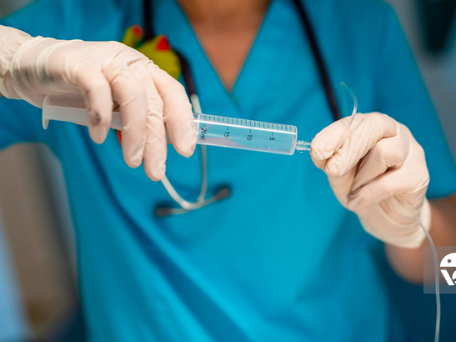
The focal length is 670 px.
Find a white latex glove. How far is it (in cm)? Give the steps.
Location: (377, 176)
Endpoints: (340, 119), (422, 241)
Apparent size = √((422 - 340)² + (241 - 119)²) = 147 px
Actual size ≈ 10.8 cm
Distance = focal length × actual size / apparent size = 670 × 10.8 / 147 = 49.2 cm
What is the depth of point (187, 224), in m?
0.553
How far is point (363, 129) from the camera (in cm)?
47.9
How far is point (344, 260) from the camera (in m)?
0.585
